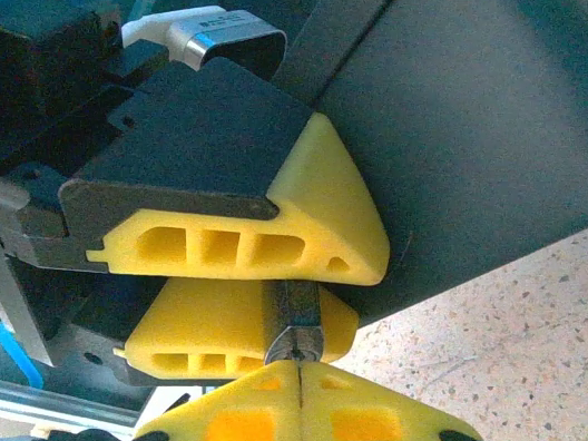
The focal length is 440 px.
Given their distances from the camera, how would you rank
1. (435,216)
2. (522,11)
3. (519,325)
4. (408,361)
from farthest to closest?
(408,361) → (519,325) → (435,216) → (522,11)

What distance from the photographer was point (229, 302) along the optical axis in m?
0.121

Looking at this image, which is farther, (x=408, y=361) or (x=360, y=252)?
(x=408, y=361)

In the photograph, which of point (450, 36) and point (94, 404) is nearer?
point (450, 36)

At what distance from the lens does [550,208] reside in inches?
3.24

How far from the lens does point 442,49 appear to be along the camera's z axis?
0.088 metres

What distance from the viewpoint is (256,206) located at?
0.081 metres

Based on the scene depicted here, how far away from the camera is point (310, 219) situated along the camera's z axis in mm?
86

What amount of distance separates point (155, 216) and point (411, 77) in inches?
2.39

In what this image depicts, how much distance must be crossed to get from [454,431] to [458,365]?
0.173m

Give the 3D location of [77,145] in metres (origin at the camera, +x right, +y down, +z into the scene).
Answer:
(-0.049, -0.017, 0.098)

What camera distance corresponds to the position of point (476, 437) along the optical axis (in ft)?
0.202

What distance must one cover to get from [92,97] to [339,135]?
0.197 ft

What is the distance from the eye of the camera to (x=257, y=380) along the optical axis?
80 millimetres

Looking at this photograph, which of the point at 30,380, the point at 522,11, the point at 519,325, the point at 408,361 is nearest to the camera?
the point at 522,11

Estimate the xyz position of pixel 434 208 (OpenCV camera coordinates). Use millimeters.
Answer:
(32, -3, 100)

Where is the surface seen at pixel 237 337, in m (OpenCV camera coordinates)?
(-0.015, 0.031, 0.116)

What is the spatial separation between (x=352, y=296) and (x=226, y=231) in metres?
0.049

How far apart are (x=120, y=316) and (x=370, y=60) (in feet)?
0.297

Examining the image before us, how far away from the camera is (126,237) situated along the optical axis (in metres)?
0.085

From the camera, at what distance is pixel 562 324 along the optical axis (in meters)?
0.181

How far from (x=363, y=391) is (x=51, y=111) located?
0.086 meters

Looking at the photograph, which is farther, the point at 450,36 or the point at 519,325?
the point at 519,325
